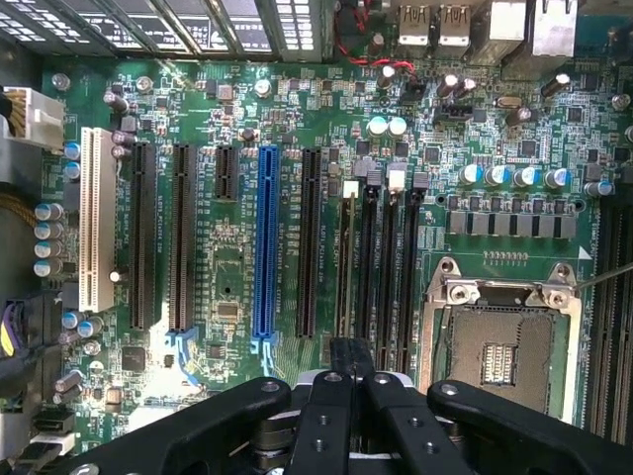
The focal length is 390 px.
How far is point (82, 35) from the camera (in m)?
0.169
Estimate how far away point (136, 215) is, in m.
0.184
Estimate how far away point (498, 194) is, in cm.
18.7
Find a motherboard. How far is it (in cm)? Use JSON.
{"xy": [280, 208], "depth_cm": 19.0}
